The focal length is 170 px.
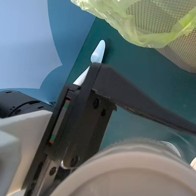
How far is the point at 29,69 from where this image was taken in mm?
736

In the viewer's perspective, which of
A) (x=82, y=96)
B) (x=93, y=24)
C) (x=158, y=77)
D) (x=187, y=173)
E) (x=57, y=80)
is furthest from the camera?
(x=57, y=80)

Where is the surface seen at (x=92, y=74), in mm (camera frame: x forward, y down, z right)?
(120, -15, -3)

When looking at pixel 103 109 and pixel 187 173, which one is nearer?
pixel 187 173

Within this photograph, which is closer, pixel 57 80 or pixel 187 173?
pixel 187 173

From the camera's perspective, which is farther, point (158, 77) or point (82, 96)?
point (158, 77)

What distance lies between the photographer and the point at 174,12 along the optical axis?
16.9cm

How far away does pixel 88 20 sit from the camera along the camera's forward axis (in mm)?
720

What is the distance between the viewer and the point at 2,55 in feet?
2.21

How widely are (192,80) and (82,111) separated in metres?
0.32

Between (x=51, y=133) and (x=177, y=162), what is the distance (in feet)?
0.28

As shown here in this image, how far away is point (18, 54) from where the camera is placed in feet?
2.27

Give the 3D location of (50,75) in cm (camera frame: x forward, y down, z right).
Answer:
(78.4, -9.2, -19.0)

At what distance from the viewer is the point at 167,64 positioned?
0.40 meters

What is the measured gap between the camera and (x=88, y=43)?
2.280 ft

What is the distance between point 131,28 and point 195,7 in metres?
0.07

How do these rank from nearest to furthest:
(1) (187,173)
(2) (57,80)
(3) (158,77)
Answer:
(1) (187,173) → (3) (158,77) → (2) (57,80)

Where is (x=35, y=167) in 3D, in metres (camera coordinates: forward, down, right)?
(0.123, 0.042, -0.039)

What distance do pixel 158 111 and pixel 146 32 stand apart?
12.0cm

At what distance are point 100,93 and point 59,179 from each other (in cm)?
6.7

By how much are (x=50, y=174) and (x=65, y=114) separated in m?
0.04

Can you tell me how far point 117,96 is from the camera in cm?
11.3

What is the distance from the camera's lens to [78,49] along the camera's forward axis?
77.2cm
